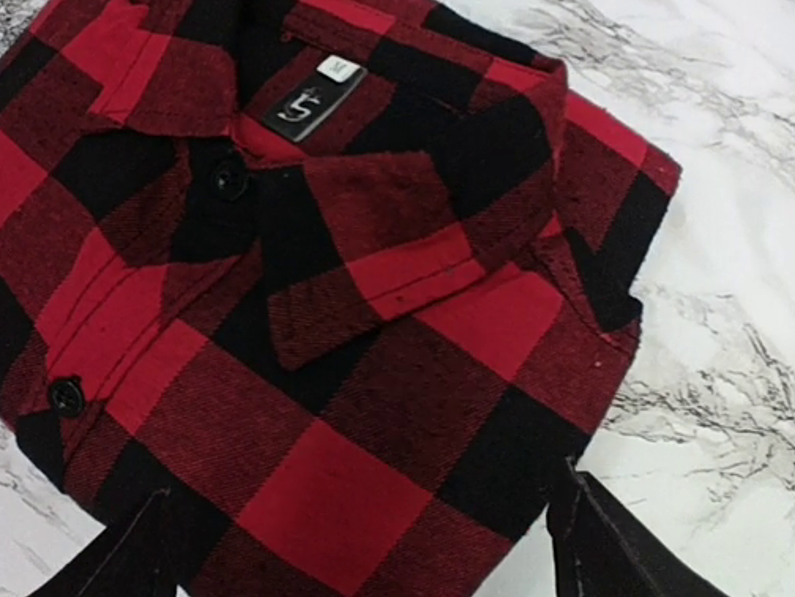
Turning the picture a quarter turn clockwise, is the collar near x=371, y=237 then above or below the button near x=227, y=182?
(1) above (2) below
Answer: 2
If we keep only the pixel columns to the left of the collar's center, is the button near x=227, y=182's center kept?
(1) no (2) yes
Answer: 2
